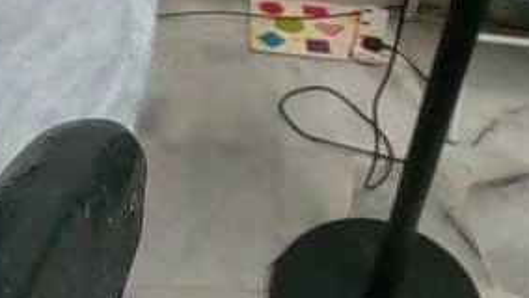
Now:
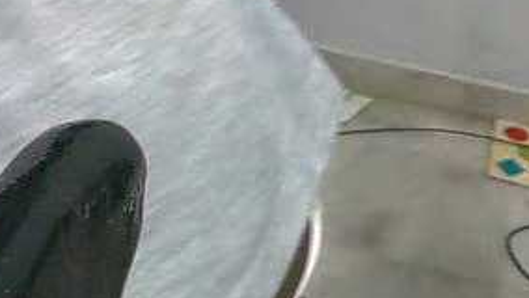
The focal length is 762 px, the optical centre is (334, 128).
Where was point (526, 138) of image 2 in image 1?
[280, 11]
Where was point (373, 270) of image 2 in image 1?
[158, 154]
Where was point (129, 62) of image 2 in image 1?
out of view
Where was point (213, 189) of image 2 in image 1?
out of view
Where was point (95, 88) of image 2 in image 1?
out of view
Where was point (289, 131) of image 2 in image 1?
out of view
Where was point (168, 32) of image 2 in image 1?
out of view
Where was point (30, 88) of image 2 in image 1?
out of view
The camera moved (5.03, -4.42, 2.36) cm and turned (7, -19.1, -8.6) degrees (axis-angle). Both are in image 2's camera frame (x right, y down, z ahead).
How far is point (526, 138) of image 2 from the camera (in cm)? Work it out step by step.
Same point in image 1: (280, 11)
Lens distortion: small
Corrected for the turn = (280, 11) rotated by (-7, 19.1, 8.6) degrees = (549, 116)
Parallax in x = 549 − 526 = 23 px
Pixels from centre = 549 − 334 = 215 px
Depth = (focal length × move right − pixels from centre × move ahead) ÷ parallax = (762 × 5.03 − 215 × 2.36) ÷ 23 = (3832.86 − 507.4) ÷ 23 = 3325.46 ÷ 23 = 144.6 cm
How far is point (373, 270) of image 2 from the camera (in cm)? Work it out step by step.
Same point in image 1: (158, 154)
Lens distortion: small
Corrected for the turn = (158, 154) rotated by (-7, 19.1, 8.6) degrees = (405, 240)
Parallax in x = 405 − 373 = 32 px
Pixels from centre = 405 − 334 = 71 px
Depth = (focal length × move right − pixels from centre × move ahead) ÷ parallax = (762 × 5.03 − 71 × 2.36) ÷ 32 = (3832.86 − 167.56) ÷ 32 = 3665.3 ÷ 32 = 114.5 cm
